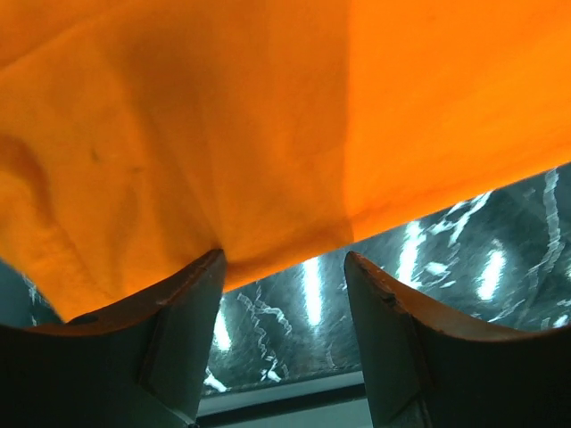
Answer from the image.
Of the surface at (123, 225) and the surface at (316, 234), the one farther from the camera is the surface at (316, 234).
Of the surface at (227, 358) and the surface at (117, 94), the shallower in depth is the surface at (117, 94).
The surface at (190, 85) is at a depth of 11.5 cm.
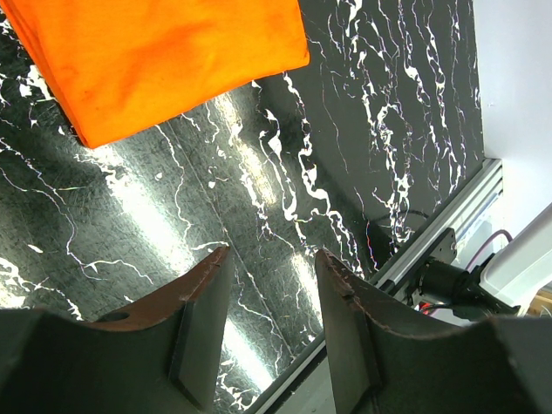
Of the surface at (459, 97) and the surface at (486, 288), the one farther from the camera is the surface at (459, 97).
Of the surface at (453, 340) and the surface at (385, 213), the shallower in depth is the surface at (453, 340).
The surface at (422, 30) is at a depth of 45.3 cm.
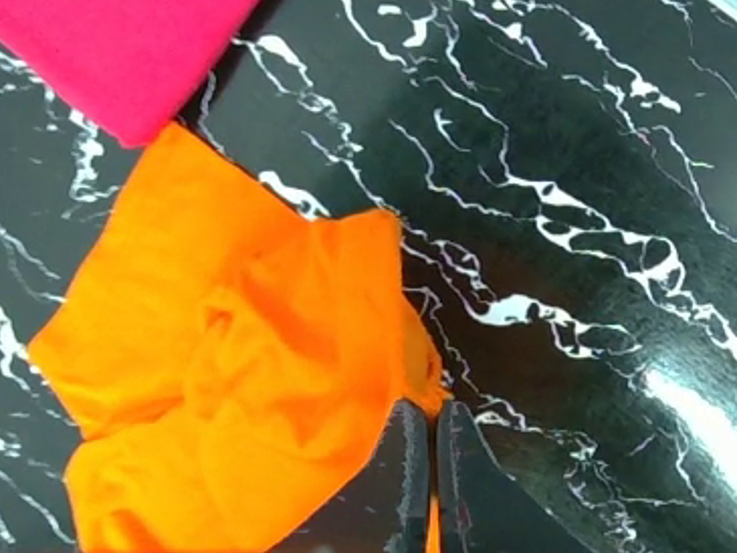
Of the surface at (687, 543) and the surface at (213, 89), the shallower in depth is the surface at (687, 543).
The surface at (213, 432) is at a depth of 41.6 cm.
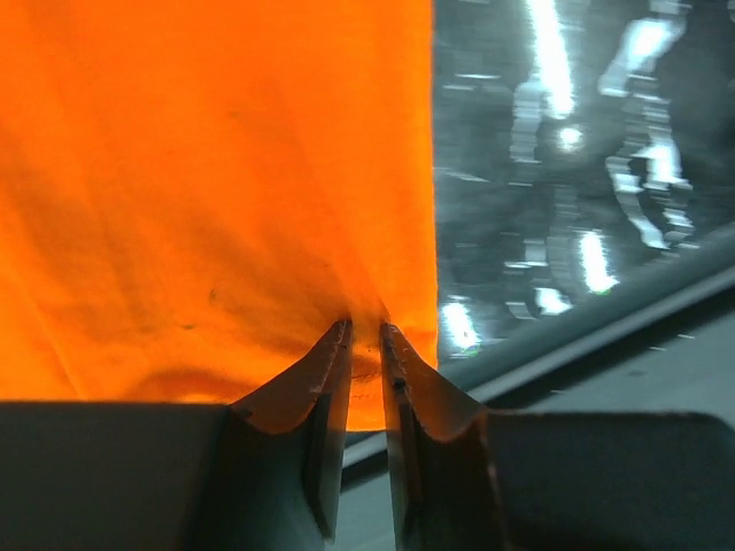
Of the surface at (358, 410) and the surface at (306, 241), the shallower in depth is the surface at (306, 241).
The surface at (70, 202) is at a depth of 12.0 cm.
